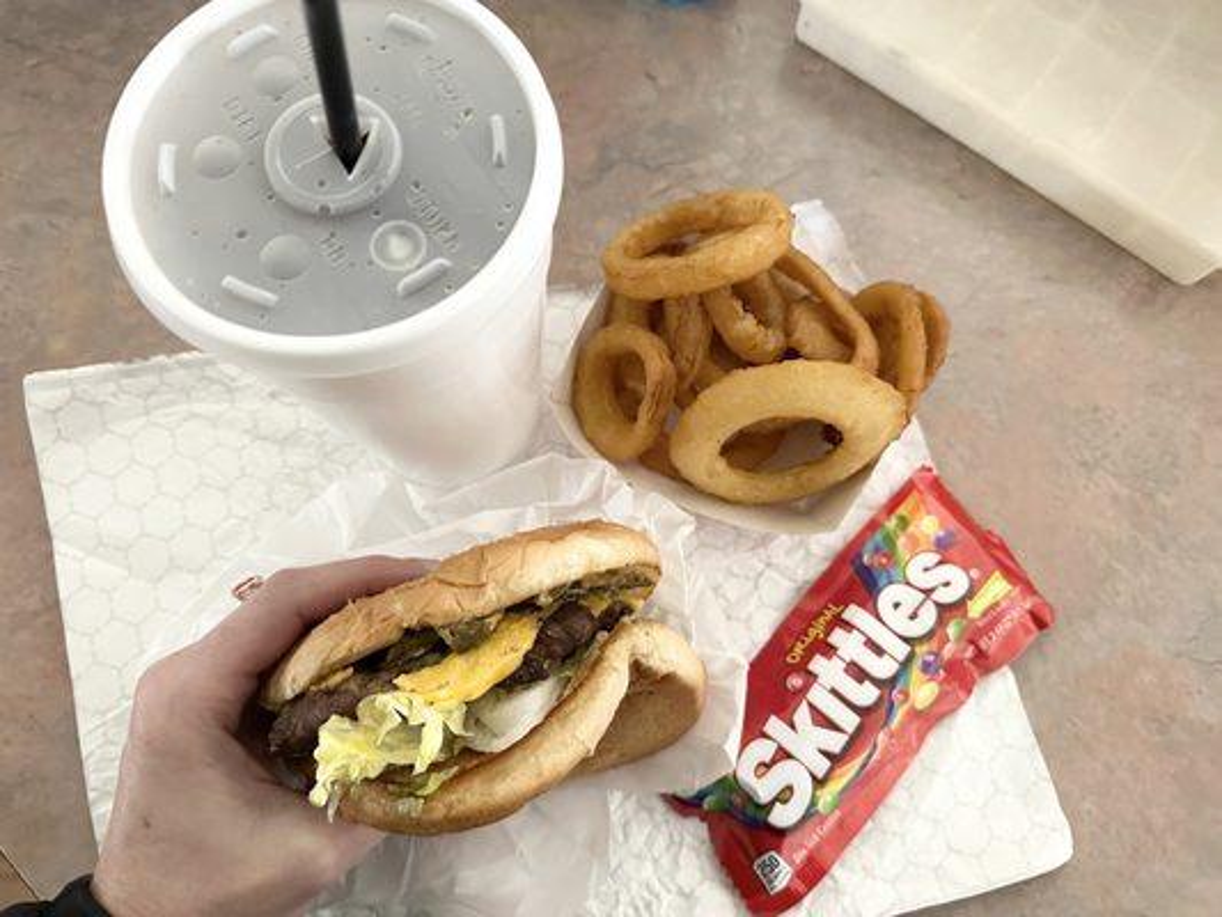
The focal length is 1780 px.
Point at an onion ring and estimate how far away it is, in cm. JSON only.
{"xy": [787, 400], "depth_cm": 56.5}
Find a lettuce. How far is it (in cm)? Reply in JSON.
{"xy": [384, 741], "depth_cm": 44.8}
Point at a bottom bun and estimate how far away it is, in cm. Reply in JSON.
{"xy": [565, 741], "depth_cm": 45.4}
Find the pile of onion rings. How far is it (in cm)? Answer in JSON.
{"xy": [748, 351], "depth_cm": 59.1}
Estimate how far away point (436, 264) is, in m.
0.454
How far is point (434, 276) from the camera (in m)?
0.456
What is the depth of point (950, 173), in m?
0.694
